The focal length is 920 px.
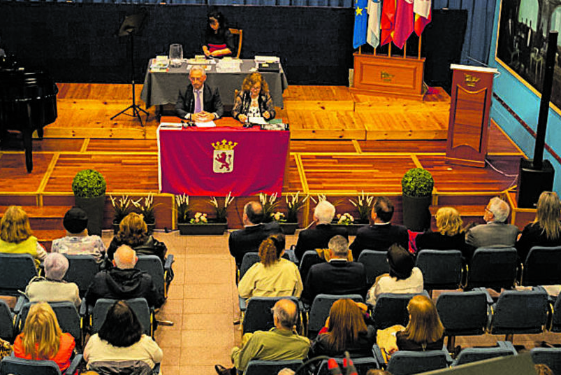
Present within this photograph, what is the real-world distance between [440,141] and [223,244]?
3.62 m

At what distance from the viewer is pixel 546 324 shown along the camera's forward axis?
23.1 feet

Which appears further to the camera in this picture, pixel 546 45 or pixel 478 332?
pixel 546 45

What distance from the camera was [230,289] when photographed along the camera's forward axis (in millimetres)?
8531

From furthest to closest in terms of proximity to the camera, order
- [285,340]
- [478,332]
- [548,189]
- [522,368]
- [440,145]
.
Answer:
[440,145] > [548,189] > [478,332] > [285,340] > [522,368]

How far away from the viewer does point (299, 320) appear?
679 centimetres

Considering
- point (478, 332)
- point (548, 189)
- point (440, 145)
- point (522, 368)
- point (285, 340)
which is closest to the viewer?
point (522, 368)

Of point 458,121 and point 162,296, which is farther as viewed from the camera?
point 458,121

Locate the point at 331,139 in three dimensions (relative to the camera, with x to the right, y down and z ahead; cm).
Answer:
(66, -62, 1177)

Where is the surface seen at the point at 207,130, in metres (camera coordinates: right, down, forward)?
(-0.77, -0.60, 9.69)

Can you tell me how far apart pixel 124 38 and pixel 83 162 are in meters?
3.79

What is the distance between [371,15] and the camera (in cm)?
1306

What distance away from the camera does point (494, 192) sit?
1024 centimetres

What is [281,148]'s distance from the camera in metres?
9.89

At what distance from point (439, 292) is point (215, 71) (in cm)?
448

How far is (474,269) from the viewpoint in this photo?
24.6 feet

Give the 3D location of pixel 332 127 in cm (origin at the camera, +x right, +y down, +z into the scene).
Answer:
(70, -80, 1219)

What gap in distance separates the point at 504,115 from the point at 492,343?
17.3 feet

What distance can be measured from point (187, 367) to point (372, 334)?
1786 mm

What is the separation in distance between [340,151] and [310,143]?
1.46 feet

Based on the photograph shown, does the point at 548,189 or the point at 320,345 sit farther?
the point at 548,189

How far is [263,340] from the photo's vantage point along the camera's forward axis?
587 centimetres

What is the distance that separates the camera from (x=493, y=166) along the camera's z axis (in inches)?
431
